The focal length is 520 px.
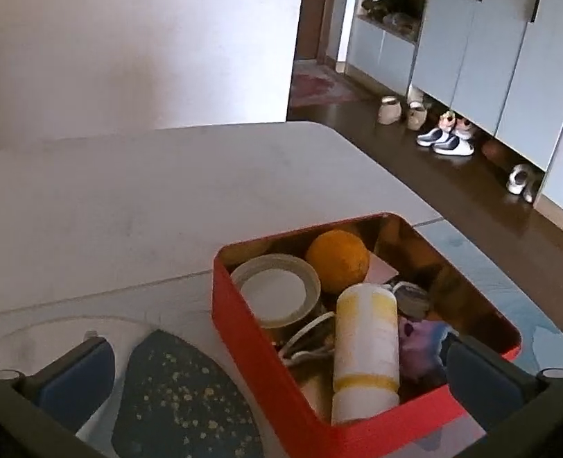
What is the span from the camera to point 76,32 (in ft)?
3.704

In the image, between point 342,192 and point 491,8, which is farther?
point 491,8

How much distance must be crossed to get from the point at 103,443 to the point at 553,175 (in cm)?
215.4

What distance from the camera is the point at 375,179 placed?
0.647 m

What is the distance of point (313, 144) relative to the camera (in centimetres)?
70.5

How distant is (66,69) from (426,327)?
1.124m

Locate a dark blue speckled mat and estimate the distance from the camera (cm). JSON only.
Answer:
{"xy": [184, 415], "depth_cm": 34.6}

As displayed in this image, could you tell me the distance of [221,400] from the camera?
0.359 m

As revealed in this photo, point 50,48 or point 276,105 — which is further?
point 276,105

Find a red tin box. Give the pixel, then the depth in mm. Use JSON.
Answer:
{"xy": [267, 373], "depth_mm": 326}

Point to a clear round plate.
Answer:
(38, 345)

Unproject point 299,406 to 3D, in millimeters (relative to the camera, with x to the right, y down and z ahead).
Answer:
(10, 103, 291)

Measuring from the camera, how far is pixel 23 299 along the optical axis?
1.341ft

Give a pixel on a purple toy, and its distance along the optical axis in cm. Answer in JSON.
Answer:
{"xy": [419, 342], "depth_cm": 35.7}

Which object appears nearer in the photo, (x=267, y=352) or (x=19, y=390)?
(x=19, y=390)

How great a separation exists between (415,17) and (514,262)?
1652 mm

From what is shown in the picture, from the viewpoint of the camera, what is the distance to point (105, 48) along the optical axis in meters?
1.186

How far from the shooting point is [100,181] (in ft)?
1.866

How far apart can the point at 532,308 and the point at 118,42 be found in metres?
1.114

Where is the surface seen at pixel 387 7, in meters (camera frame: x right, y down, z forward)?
(0.642, -1.333, 2.898)

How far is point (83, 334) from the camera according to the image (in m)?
0.390
